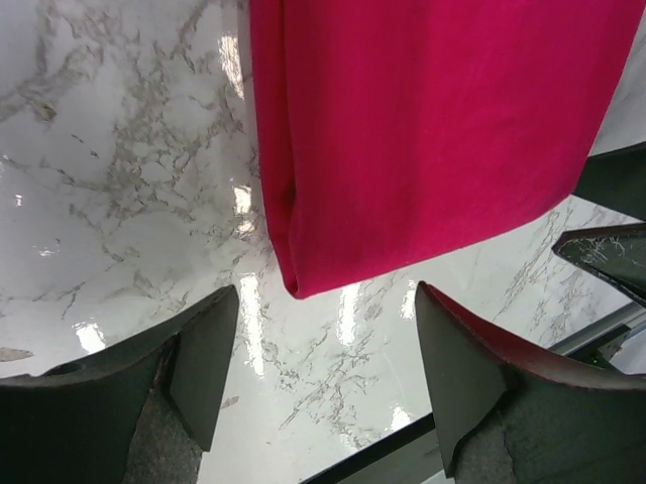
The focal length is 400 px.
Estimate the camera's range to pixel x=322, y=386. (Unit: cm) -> Around 24.8cm.
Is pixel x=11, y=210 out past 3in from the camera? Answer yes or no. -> yes
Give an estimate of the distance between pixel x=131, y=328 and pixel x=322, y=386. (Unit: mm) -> Just about 131mm.
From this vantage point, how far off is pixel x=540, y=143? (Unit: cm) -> The depth is 17.4cm.
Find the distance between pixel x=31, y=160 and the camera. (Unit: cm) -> I'd say 11.0cm.
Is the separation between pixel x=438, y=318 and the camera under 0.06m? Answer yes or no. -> no
